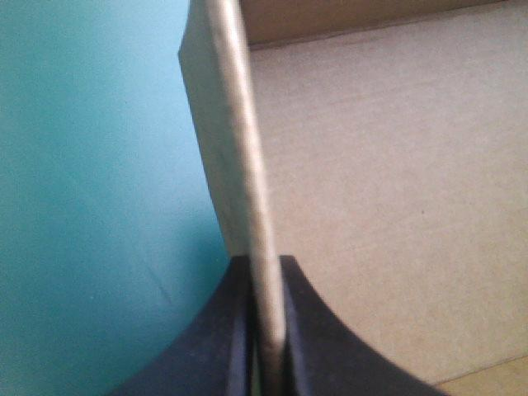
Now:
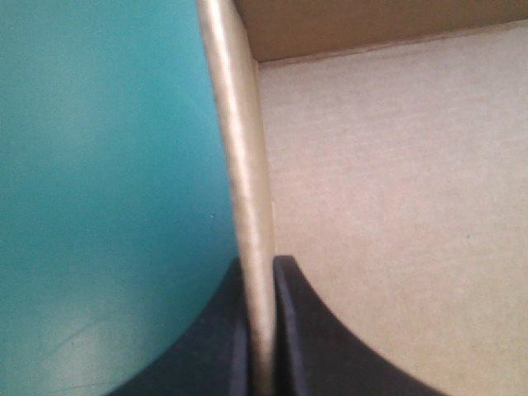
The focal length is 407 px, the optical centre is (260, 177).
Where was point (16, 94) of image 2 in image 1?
out of view
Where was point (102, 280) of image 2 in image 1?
out of view
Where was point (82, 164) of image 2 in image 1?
out of view
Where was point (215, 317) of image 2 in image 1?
on the gripper
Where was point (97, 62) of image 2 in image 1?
out of view
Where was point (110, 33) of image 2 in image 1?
out of view
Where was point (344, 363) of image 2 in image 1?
on the gripper
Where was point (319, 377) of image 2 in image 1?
on the gripper
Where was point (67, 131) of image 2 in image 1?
out of view
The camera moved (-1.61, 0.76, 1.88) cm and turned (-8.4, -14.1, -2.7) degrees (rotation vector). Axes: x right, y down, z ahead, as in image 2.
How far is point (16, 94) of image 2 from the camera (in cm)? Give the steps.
Match in image 1: out of view, so can't triangulate
Estimated depth ≈ 25.7 cm
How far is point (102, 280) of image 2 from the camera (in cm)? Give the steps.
Match in image 1: out of view, so can't triangulate
Estimated depth ≈ 23.5 cm
